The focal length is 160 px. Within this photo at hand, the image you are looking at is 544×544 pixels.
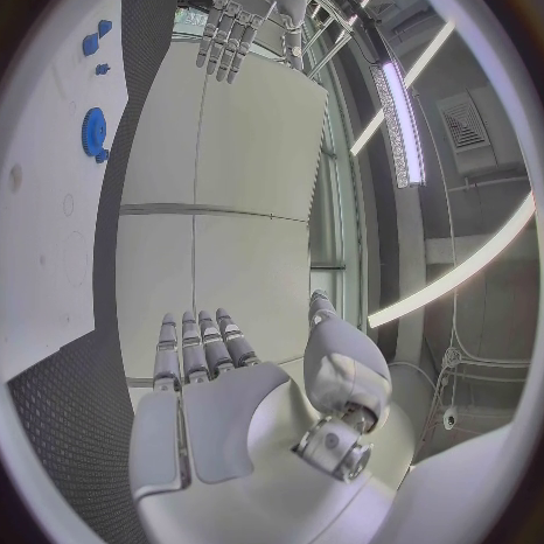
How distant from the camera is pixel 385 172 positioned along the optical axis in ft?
5.333

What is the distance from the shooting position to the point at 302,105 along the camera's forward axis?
923 millimetres

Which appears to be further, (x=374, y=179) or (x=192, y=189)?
(x=374, y=179)

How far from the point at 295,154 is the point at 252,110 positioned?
0.411 metres

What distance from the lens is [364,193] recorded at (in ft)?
5.774

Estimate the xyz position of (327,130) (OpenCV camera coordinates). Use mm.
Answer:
(883, -1763, 2015)

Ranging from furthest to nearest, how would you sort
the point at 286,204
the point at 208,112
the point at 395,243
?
the point at 395,243
the point at 286,204
the point at 208,112

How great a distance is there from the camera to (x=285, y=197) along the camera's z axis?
1122mm

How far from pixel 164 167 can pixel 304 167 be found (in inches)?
38.77

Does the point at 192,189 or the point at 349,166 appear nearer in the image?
the point at 192,189

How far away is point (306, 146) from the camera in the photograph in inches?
42.12

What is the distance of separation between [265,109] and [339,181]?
1.662m

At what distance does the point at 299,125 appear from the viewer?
978mm

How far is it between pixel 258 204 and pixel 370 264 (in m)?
1.528

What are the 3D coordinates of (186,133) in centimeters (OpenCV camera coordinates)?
(-50.1, -66.0, 71.7)

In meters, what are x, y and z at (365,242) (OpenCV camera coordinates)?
(1.160, -0.291, 1.755)

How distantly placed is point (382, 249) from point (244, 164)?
6.003 ft

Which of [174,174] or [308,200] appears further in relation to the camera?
[308,200]

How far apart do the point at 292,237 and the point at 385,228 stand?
150.4cm

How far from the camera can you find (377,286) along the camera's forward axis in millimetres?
1774

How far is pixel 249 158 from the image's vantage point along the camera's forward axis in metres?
0.938

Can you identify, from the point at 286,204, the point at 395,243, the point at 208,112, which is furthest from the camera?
the point at 395,243

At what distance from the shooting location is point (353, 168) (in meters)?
1.878
